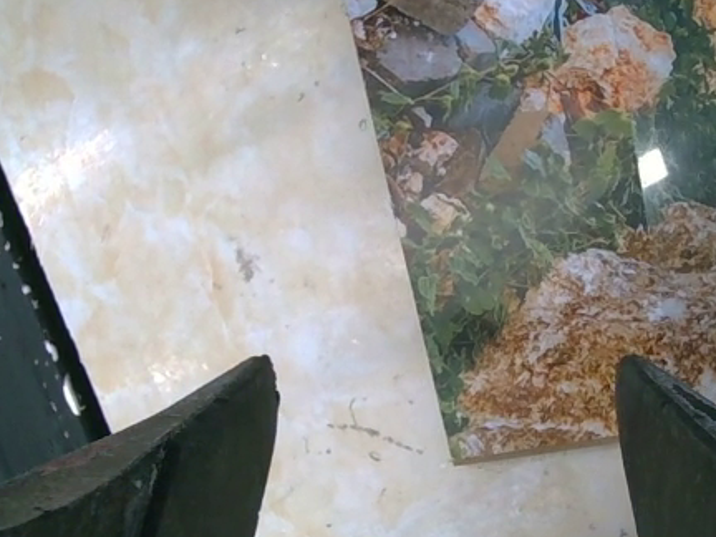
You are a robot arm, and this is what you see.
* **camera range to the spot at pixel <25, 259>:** 27.9cm.
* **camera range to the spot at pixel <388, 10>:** 21.3cm.
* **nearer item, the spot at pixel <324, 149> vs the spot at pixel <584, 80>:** The spot at pixel <584, 80>.
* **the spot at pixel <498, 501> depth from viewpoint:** 21.2cm.
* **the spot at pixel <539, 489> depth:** 20.6cm.
